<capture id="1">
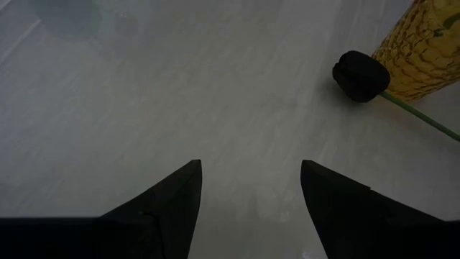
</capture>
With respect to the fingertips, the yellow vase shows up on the right side of the frame.
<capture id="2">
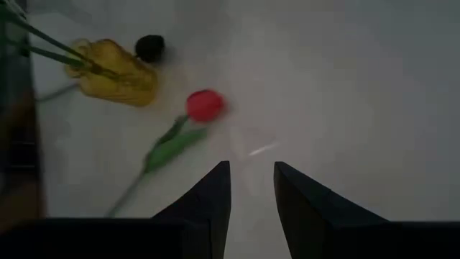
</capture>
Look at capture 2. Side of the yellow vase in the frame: left.
